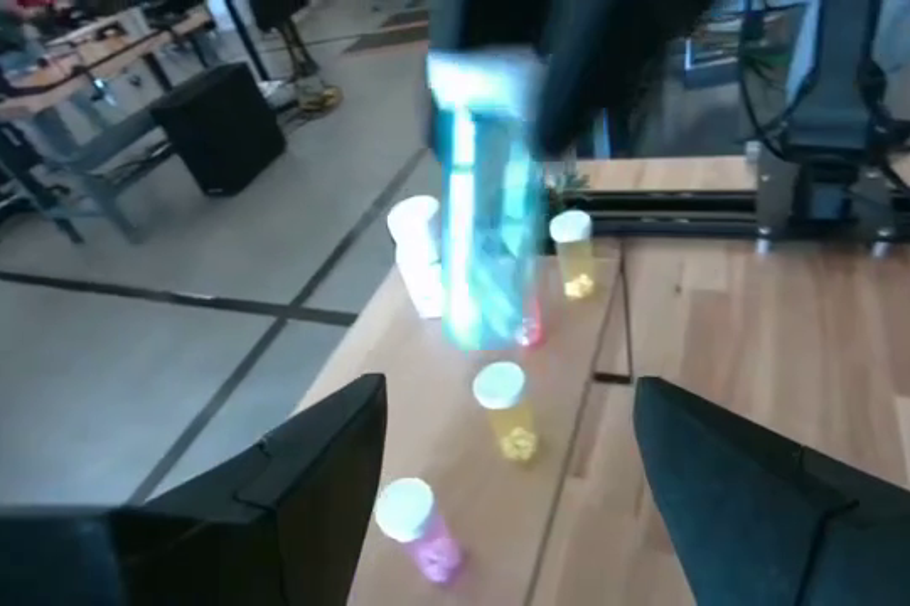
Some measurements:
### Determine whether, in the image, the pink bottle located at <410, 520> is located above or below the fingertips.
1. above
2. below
2.

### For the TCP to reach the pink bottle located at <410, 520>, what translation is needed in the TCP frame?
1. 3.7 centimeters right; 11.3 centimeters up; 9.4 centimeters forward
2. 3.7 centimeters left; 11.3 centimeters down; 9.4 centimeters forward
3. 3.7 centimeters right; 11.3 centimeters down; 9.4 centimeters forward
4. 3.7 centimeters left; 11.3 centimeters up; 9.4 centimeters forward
2.

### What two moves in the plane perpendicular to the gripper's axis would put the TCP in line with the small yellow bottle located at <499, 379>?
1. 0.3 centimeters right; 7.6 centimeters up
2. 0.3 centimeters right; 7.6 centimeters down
2.

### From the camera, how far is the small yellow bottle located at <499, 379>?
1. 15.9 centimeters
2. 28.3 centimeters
2.

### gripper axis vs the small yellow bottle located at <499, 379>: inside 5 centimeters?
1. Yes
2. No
2.

